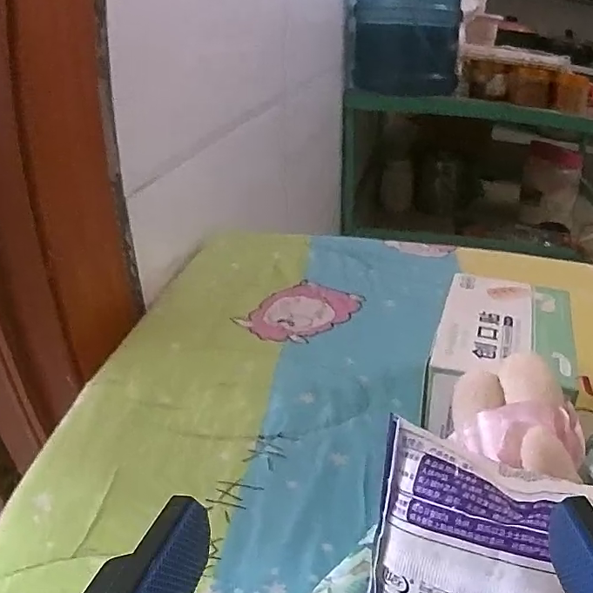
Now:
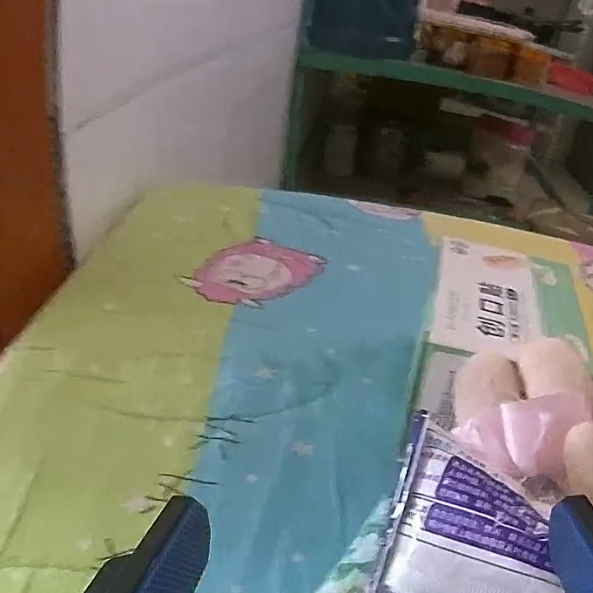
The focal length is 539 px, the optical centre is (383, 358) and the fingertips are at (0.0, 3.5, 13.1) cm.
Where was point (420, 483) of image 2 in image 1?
[400, 480]
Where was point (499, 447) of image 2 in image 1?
[476, 449]
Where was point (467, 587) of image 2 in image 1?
[446, 569]
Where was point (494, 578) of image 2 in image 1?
[467, 562]
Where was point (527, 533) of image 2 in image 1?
[493, 521]
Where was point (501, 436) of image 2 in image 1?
[478, 440]
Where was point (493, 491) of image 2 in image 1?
[463, 485]
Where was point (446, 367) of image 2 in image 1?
[447, 386]
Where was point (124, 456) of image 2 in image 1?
[186, 468]
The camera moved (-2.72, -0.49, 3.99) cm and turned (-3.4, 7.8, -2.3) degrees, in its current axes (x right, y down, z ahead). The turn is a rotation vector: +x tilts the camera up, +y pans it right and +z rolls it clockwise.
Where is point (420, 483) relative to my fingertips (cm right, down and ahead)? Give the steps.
In image 1: (400, 480)
Lens distortion: small
Without the rotation = (400, 480) rotated by (3.4, -7.8, 2.3) degrees = (322, 446)
Parallax in x = 322 - 420 = -98 px
Pixels from centre = 322 - 383 = -61 px
Depth = (focal length * move right - pixels from centre * move ahead) / parallax = (539 * (-2.72) - (-61) * 3.99) / (-98) = (-1466.08 - (-243.39)) / (-98) = -1222.69 / (-98) = 12.5 cm
Right of the camera = (x - centre x) * depth / focal length = (420 - 383) * 12.5 / 539 = 0.9 cm
Down from the camera = (y - centre y) * depth / focal length = (483 - 358) * 12.5 / 539 = 2.9 cm
Offset = (right, down, depth) - fingertips = (0.9, 2.9, 12.5) - (0.0, 3.5, 13.1) = (0.9, -0.6, -0.6) cm
Between the fingers? yes
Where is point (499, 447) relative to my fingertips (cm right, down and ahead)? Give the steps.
In image 1: (476, 449)
Lens distortion: small
Without the rotation = (476, 449) rotated by (3.4, -7.8, 2.3) degrees = (398, 417)
Parallax in x = 398 - 499 = -101 px
Pixels from centre = 398 - 383 = 15 px
Depth = (focal length * move right - pixels from centre * move ahead) / parallax = (539 * (-2.72) - 15 * 3.99) / (-101) = (-1466.08 - 59.85) / (-101) = -1525.93 / (-101) = 15.1 cm
Right of the camera = (x - centre x) * depth / focal length = (499 - 383) * 15.1 / 539 = 3.2 cm
Down from the camera = (y - centre y) * depth / focal length = (447 - 358) * 15.1 / 539 = 2.5 cm
Offset = (right, down, depth) - fingertips = (3.2, 2.5, 15.1) - (0.0, 3.5, 13.1) = (3.2, -1.0, 2.0) cm
Between the fingers? no
